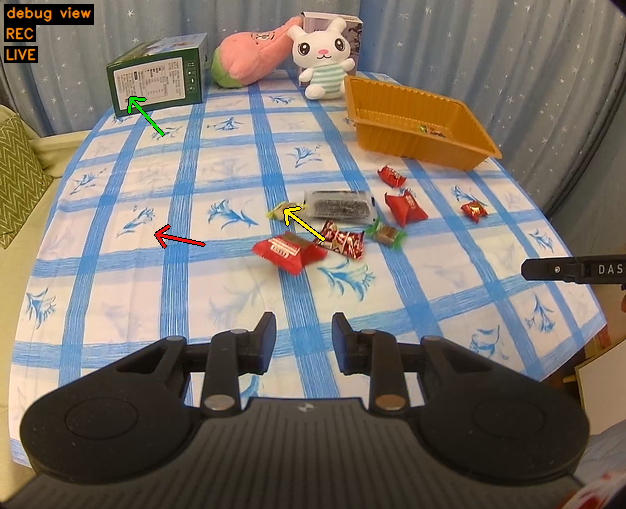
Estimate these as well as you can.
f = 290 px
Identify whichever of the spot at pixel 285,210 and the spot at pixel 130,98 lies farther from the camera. Comparing the spot at pixel 130,98 and the spot at pixel 285,210, the more distant object is the spot at pixel 130,98.
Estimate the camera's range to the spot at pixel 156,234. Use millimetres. The spot at pixel 156,234 is at a depth of 310 millimeters.
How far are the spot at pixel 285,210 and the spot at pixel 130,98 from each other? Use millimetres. A string stretched from the spot at pixel 285,210 to the spot at pixel 130,98 would measure 464 millimeters.
